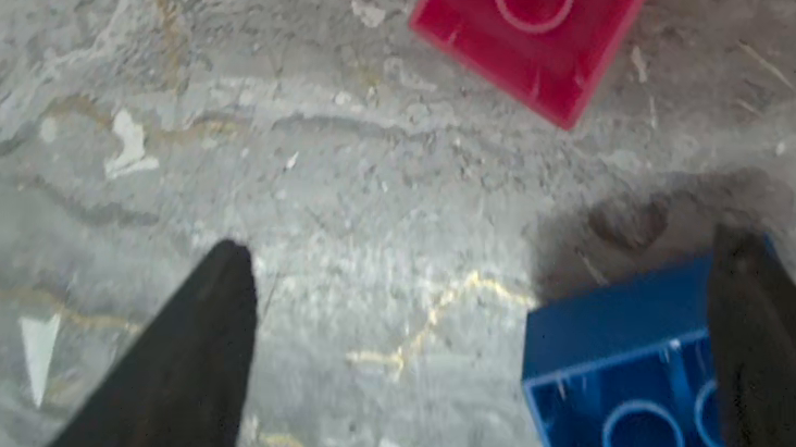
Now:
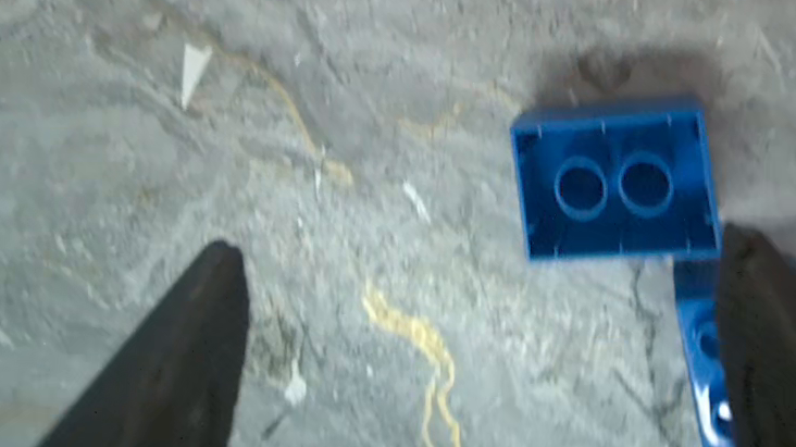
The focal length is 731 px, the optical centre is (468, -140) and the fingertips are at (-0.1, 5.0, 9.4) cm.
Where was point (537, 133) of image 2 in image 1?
[561, 382]
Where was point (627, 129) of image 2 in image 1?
[695, 345]
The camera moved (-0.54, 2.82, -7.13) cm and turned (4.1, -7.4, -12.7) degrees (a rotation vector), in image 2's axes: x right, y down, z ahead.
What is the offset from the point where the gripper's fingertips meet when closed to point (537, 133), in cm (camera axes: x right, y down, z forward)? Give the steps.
Match in image 1: (561, 382)
Lens distortion: small
Without the rotation = (561, 382) rotated by (-4.1, 7.4, 12.7) degrees = (533, 493)
Parallax in y = 493 - 133 = 360 px
Pixels from centre = 493 - (-140) = 633 px
Depth = (focal length · move down - pixels from centre · move ahead) / parallax = (731 · 2.82 - 633 · (-7.13)) / 360 = (2061.42 - (-4513.29)) / 360 = 6574.71 / 360 = 18.3 cm
Right of the camera ≈ 1.7 cm
Down from the camera ≈ 6.4 cm
Offset = (right, down, depth) - fingertips = (1.7, 6.4, 18.3) - (-0.1, 5.0, 9.4) = (1.8, 1.4, 8.9) cm
Between the fingers? no
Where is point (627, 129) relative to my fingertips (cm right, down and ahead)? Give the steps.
Match in image 1: (695, 345)
Lens distortion: small
Without the rotation = (695, 345) rotated by (-4.1, 7.4, 12.7) degrees = (686, 501)
Parallax in y = 501 - 129 = 372 px
Pixels from centre = 501 - (-140) = 641 px
Depth = (focal length · move down - pixels from centre · move ahead) / parallax = (731 · 2.82 - 641 · (-7.13)) / 372 = (2061.42 - (-4570.33)) / 372 = 6631.75 / 372 = 17.8 cm
Right of the camera ≈ 3.9 cm
Down from the camera ≈ 6.2 cm
Offset = (right, down, depth) - fingertips = (3.9, 6.2, 17.8) - (-0.1, 5.0, 9.4) = (4.0, 1.2, 8.4) cm
Between the fingers? no
